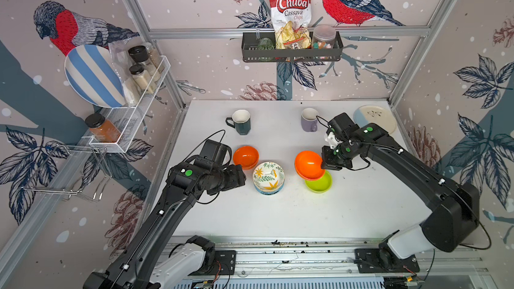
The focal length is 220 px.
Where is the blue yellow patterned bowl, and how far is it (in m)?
(275, 192), 0.843 m
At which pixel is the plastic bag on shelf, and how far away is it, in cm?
(120, 50), 72.3 cm
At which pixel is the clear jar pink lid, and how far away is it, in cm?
(324, 36), 82.9 cm
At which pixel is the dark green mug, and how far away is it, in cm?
(240, 119), 106.7 cm
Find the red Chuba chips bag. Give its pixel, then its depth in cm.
(290, 2), 80.4 cm
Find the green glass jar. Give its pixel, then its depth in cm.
(265, 44), 94.6 cm
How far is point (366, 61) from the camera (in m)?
1.12
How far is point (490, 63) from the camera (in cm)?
70.0
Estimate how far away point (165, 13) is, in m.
0.90
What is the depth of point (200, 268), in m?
0.64
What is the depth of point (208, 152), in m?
0.56
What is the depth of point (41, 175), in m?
0.55
